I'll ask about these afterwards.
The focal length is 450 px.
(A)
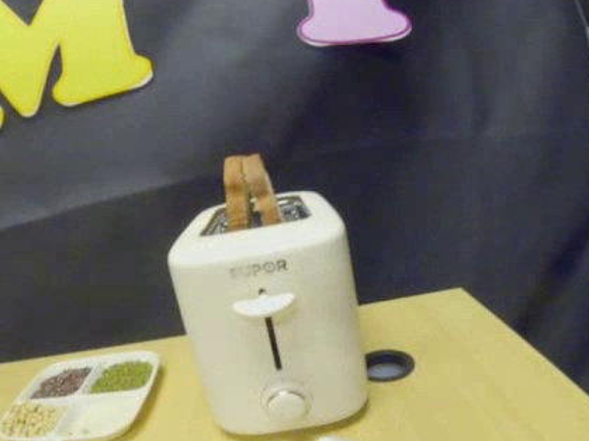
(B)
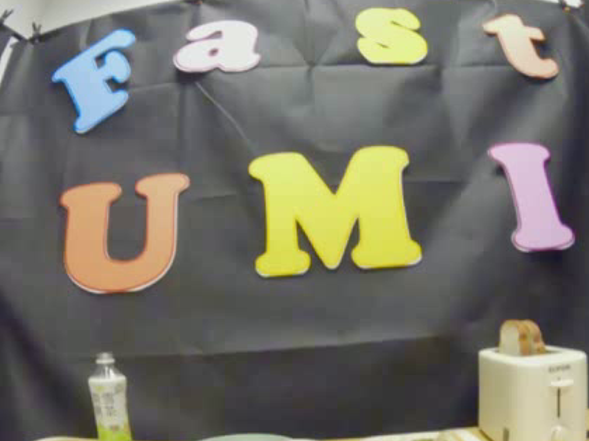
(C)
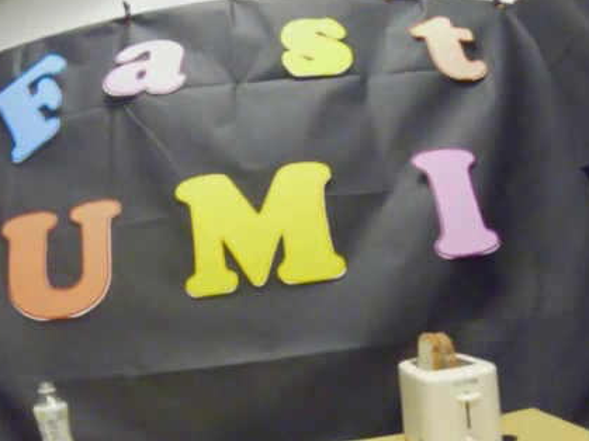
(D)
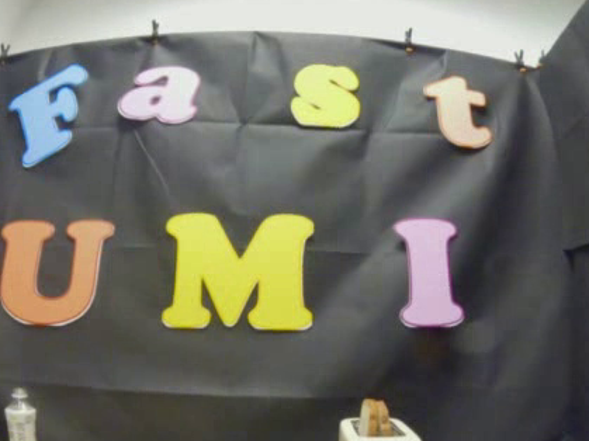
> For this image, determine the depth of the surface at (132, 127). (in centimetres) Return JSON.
{"value_cm": 118.0}
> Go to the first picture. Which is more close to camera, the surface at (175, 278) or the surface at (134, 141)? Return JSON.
{"value": "surface at (175, 278)"}
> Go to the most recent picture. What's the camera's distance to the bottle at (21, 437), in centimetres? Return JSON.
{"value_cm": 63.2}
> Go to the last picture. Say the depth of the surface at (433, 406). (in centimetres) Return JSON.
{"value_cm": 96.1}
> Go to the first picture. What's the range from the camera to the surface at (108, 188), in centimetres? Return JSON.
{"value_cm": 59.6}
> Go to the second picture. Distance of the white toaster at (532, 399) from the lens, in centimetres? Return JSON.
{"value_cm": 50.7}
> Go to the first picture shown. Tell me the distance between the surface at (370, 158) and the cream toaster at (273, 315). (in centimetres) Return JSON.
{"value_cm": 41.4}
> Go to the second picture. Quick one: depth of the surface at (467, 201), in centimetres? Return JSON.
{"value_cm": 97.3}
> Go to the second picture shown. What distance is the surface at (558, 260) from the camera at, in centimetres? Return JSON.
{"value_cm": 91.2}
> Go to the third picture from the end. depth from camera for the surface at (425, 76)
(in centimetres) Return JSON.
{"value_cm": 109.0}
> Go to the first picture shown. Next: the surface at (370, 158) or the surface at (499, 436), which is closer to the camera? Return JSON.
{"value": "surface at (499, 436)"}
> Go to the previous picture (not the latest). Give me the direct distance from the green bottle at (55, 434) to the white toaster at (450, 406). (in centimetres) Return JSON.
{"value_cm": 63.8}
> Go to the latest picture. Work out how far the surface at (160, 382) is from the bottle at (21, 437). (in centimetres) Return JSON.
{"value_cm": 37.4}
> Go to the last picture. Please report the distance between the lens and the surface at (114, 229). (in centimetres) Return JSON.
{"value_cm": 107.4}
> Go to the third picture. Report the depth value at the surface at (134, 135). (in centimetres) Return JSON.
{"value_cm": 108.1}
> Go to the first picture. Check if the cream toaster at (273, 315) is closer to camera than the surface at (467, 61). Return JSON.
{"value": true}
